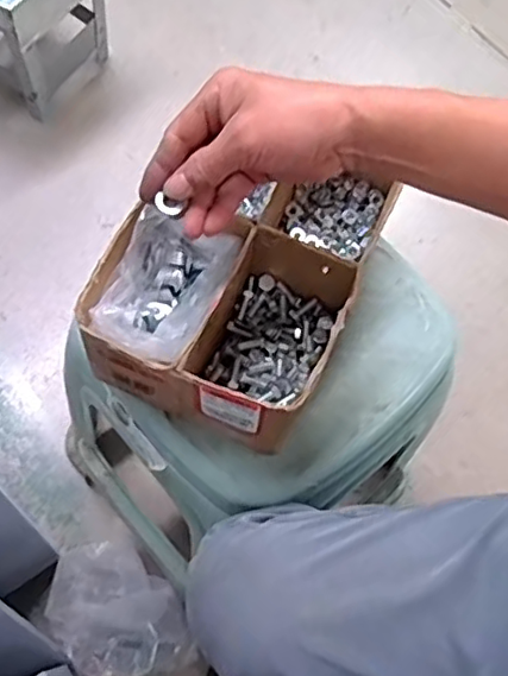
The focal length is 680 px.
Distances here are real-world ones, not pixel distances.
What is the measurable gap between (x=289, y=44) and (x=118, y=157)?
17.15 inches

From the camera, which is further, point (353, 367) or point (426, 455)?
point (426, 455)

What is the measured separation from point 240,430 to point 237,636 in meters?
0.165

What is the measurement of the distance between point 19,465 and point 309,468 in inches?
22.82

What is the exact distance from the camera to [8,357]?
105.6 cm

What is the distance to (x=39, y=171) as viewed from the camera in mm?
1192

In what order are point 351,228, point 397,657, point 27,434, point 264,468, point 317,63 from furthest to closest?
point 317,63 > point 27,434 > point 351,228 > point 264,468 > point 397,657

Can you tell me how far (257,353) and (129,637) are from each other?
50.5cm

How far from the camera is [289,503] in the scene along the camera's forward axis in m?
0.535

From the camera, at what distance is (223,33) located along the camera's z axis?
4.498 ft

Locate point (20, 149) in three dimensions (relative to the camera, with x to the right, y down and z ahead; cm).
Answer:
(-41.7, -33.7, 119.8)

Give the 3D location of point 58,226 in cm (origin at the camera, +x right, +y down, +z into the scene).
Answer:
(-33.6, -19.2, 115.4)

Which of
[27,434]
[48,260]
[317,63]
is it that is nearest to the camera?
[27,434]

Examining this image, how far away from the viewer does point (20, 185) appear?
3.871 feet

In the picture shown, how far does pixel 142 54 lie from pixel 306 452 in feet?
3.420

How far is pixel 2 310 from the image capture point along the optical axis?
108.8 cm

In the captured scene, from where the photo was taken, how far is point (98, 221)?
116.8 centimetres

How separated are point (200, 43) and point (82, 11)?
0.233 m

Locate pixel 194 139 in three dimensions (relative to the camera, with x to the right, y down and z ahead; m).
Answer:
(-0.040, -0.133, 0.458)

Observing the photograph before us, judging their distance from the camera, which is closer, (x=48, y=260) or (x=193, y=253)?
(x=193, y=253)

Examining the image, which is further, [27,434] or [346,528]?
[27,434]

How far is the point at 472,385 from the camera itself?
107.3cm

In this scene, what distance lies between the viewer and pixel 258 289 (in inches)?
22.70
